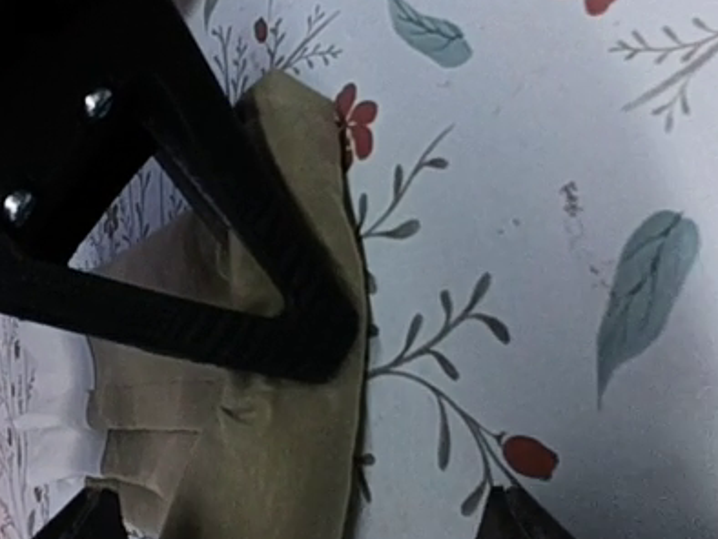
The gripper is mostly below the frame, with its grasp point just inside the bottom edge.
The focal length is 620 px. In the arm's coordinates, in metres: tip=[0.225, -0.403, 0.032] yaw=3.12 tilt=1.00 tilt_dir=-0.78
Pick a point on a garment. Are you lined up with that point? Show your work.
Garment: at (230, 463)
Where the gripper would land, going straight down: (410, 489)
Error right in the picture ≈ -0.018 m
Error up in the picture ≈ 0.008 m
Picture right, in the arm's axes = (cos(yaw), sin(yaw)) = (cos(3.12), sin(3.12)) = (-1.000, 0.022)
Picture up, in the arm's axes = (-sin(yaw), cos(yaw)) = (-0.022, -1.000)
Move = error right × picture right + error up × picture up = -0.018 × (-1.000, 0.022) + 0.008 × (-0.022, -1.000) = (0.018, -0.008) m
Goal = tip + move = (0.225, -0.403) + (0.018, -0.008) = (0.243, -0.411) m
Distance to move = √(0.018² + (-0.008)²) = 0.01970 m
Lined up (within 0.02 m)? 0.01970 < 0.02, so yes
